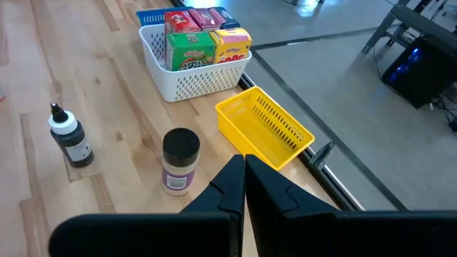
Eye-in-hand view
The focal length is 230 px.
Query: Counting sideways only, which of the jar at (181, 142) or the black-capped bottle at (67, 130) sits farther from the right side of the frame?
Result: the black-capped bottle
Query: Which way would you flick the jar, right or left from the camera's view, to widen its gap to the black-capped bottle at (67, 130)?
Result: right
